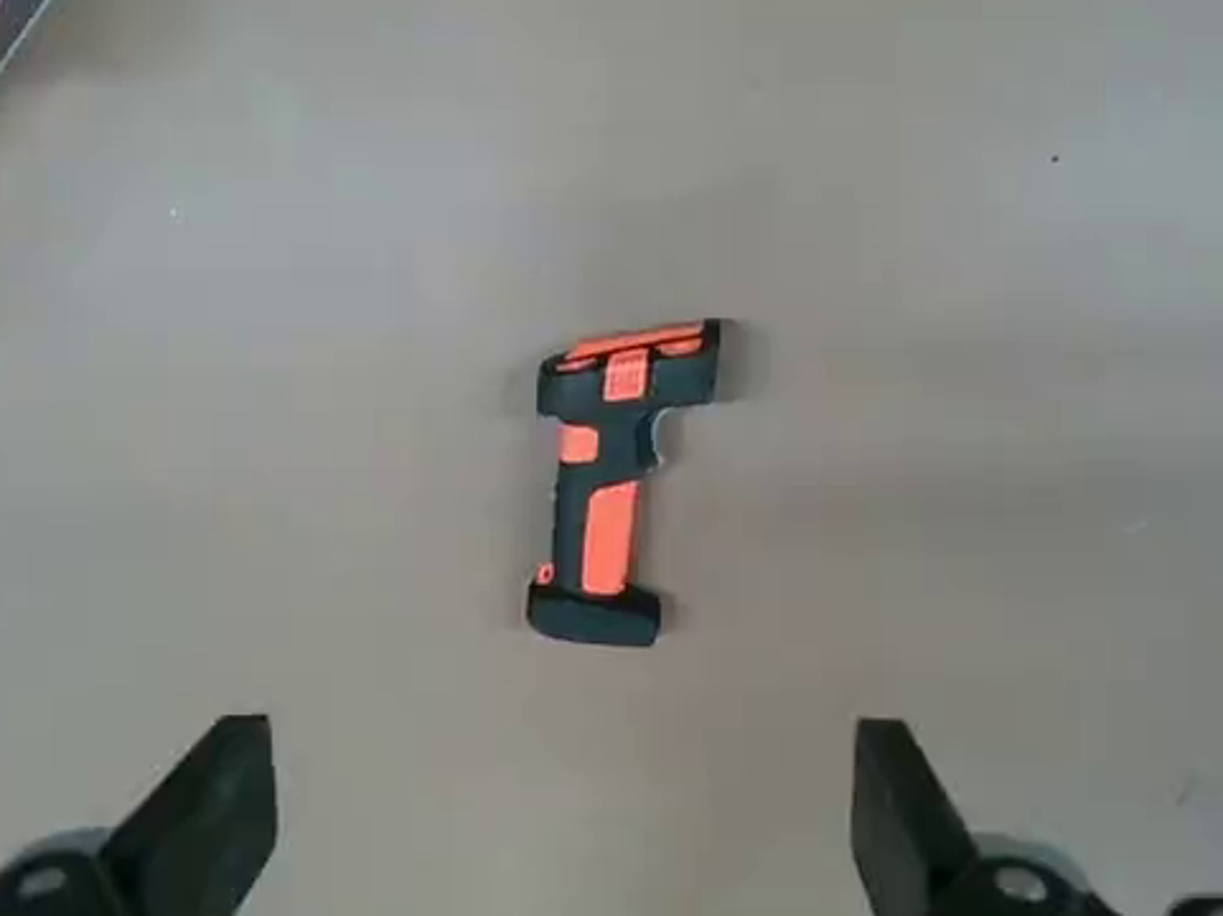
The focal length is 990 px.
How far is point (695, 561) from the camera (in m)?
0.599
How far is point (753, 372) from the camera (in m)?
0.581
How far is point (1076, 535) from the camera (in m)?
0.585
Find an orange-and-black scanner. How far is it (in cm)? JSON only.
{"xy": [611, 477], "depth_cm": 55.0}
